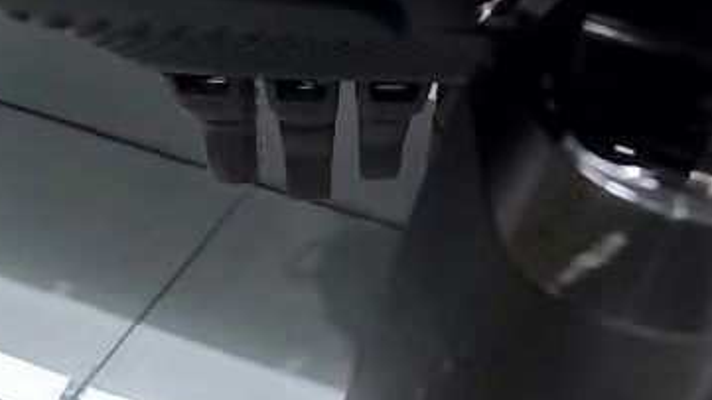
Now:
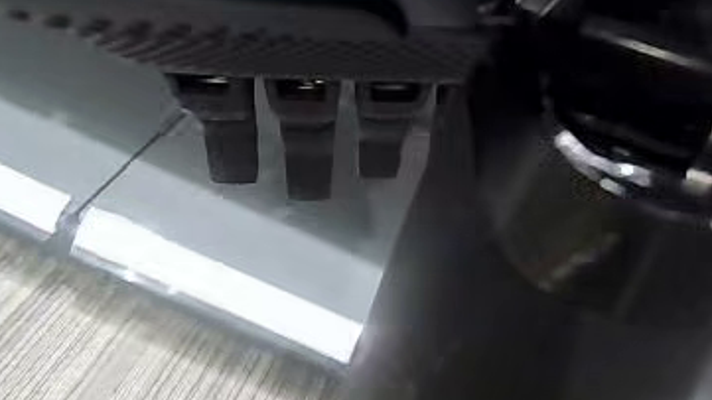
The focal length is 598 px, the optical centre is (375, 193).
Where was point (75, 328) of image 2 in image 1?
out of view
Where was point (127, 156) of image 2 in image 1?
[129, 322]
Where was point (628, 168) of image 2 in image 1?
on the gripper
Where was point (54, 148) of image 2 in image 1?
[55, 326]
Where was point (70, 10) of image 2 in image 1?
on the gripper
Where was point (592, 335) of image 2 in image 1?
on the gripper
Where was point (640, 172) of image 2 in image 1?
on the gripper
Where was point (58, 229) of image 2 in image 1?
out of view
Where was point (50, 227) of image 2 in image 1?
out of view
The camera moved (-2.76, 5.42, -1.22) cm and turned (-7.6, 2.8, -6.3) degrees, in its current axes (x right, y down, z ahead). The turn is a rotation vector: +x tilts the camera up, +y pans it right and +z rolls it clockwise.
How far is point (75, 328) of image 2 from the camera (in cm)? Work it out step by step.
Match in image 1: out of view, so can't triangulate
Estimated depth ≈ 57.1 cm
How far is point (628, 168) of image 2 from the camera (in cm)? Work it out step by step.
Match in image 1: it moves with the camera, so can't triangulate
Estimated depth ≈ 5.2 cm
